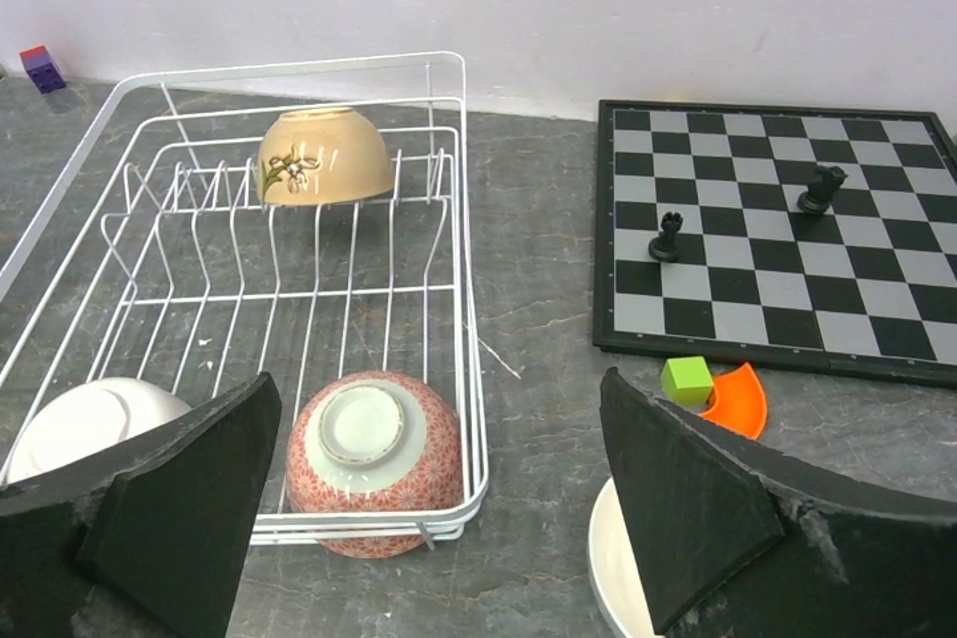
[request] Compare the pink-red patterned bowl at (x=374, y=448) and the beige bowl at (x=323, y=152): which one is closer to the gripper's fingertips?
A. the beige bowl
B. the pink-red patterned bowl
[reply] B
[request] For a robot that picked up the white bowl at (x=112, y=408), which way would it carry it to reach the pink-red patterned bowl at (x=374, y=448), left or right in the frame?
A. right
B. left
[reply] A
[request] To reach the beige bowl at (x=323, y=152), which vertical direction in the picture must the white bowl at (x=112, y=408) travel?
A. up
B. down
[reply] A
